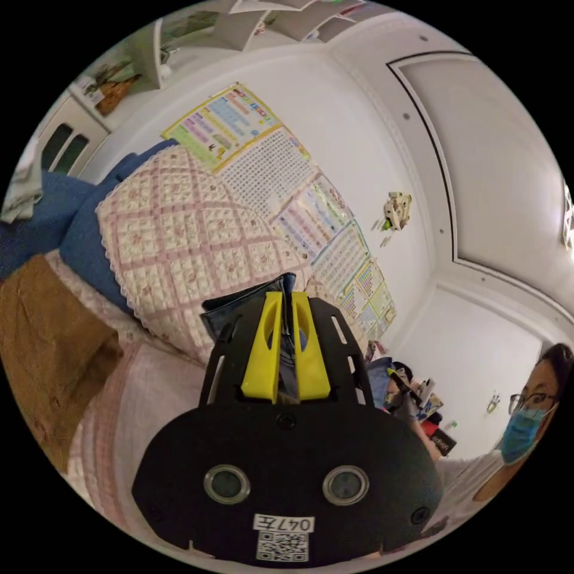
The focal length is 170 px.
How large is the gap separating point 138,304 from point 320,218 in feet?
5.66

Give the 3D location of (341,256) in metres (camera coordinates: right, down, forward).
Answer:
(0.662, -0.432, 1.995)

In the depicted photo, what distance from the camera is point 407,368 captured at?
302.3cm

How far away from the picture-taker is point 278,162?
1.31 meters

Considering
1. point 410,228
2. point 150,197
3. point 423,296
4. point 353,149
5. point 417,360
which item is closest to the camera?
point 150,197

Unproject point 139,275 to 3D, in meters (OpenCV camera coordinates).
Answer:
(-0.659, -0.072, 0.564)

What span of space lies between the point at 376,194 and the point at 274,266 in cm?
196.4

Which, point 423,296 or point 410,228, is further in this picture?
point 423,296

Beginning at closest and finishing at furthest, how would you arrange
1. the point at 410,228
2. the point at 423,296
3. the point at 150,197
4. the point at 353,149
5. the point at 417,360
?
1. the point at 150,197
2. the point at 353,149
3. the point at 410,228
4. the point at 417,360
5. the point at 423,296

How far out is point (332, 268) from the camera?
1993mm

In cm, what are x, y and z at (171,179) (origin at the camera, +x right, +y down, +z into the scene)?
(-61.6, -59.2, 64.2)

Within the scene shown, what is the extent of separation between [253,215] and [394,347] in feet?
14.02

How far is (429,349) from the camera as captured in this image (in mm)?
3012

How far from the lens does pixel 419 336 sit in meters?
3.33

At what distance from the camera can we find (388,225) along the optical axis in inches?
85.87

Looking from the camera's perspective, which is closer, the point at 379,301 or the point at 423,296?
the point at 379,301

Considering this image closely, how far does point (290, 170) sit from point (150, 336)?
1713mm

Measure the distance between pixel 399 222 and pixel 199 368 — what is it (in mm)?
3014

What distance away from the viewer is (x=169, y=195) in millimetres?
644

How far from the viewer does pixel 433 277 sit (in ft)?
12.01

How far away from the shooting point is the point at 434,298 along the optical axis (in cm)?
345.2

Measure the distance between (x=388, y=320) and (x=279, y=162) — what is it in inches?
133.50

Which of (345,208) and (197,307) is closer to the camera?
(197,307)
